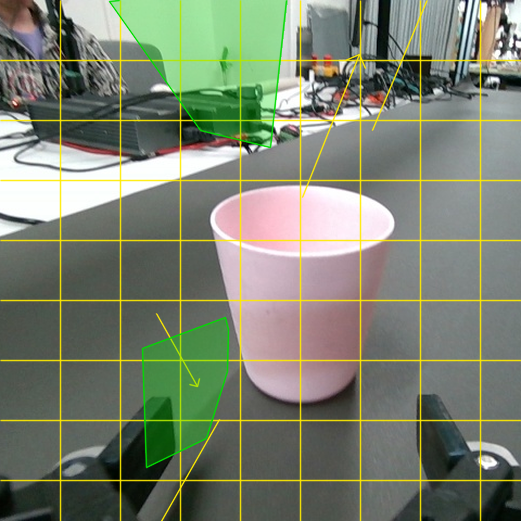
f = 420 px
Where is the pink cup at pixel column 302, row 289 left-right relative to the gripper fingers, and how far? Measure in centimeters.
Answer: 0.3 centimetres to the right
